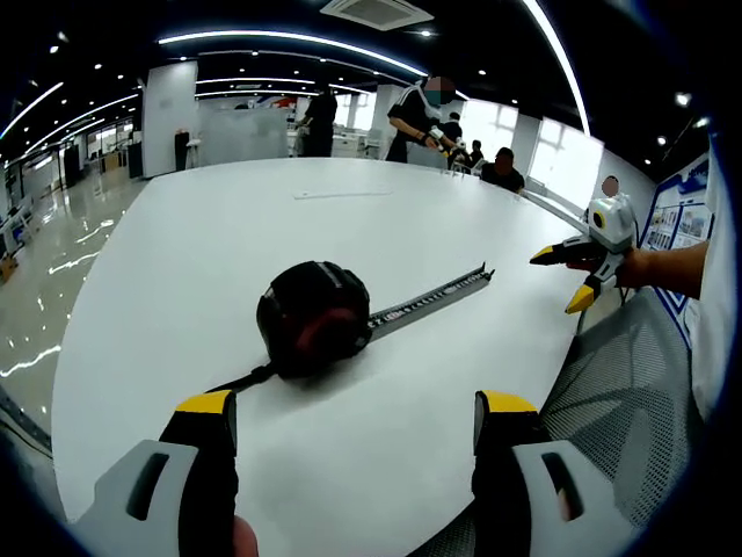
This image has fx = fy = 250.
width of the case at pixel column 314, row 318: 3.2 in
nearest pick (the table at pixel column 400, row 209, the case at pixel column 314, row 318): the case
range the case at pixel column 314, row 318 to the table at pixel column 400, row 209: 19.1 in
